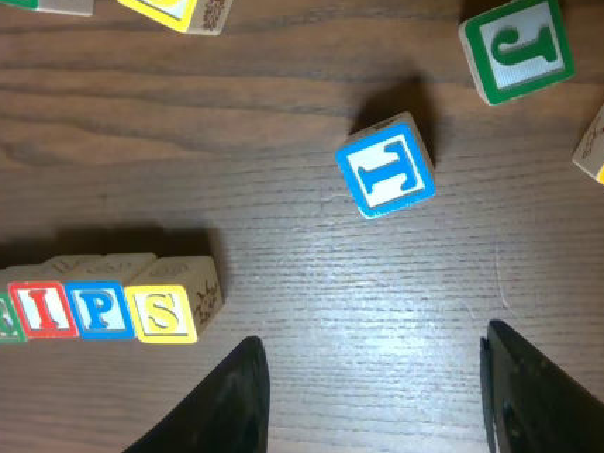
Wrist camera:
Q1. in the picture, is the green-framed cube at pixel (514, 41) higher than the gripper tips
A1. Yes.

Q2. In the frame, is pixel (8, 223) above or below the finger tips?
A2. Pixel (8, 223) appears above the finger tips in the frame.

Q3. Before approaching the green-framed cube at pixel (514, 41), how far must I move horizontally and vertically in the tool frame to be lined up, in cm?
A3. It's 5.0 cm right and 5.6 cm up in the gripper's frame.

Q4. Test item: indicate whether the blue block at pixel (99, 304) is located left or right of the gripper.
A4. Going by the photo, left.

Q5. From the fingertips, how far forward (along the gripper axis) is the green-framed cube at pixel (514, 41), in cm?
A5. 8.8 cm.

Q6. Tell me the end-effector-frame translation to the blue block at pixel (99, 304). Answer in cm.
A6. In the gripper frame, the offset from the fingertips to the blue block at pixel (99, 304) is 12.0 cm left, 5.9 cm down and 9.6 cm forward.

